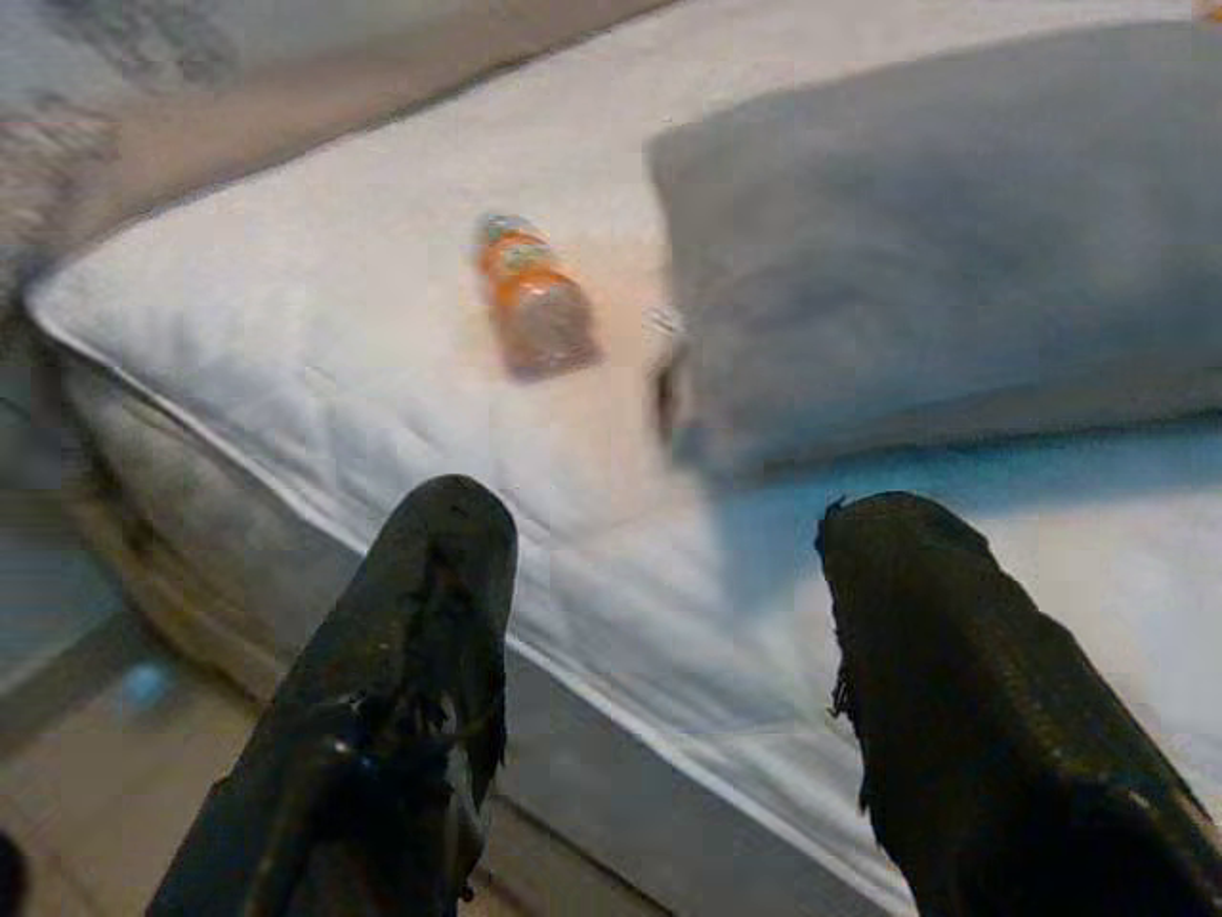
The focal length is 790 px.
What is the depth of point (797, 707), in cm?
31.9
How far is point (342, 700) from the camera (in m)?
0.061
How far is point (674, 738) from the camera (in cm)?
34.6
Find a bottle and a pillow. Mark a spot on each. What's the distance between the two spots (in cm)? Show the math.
Bottle: pixel (529, 306), depth ~ 44.4 cm
Pillow: pixel (953, 228), depth ~ 29.1 cm
Gap in the image plane ~ 17.3 cm
Depth gap = 44.4 - 29.1 = 15.3 cm
Straight-line distance = sqrt(gap in the image plane**2 + depth gap**2) = sqrt(17.3**2 + 15.3**2) = 23.1 cm
